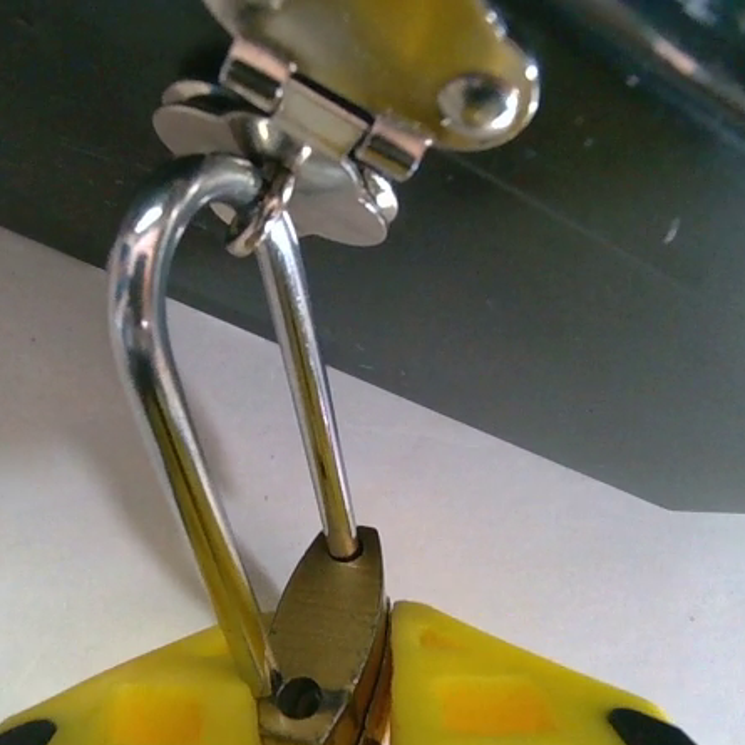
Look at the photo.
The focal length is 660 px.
Report fingertip-to-hasp near [344, 92] range.
A. 114 millimeters B. 73 millimeters
Answer: B
Report fingertip-to-silver shackle near [171, 421] range.
A. 210 millimeters B. 83 millimeters C. 132 millimeters D. 52 millimeters
Answer: D
Report fingertip-to-padlock near [333, 625] range. A rough figure will do.
Answer: 13 millimeters
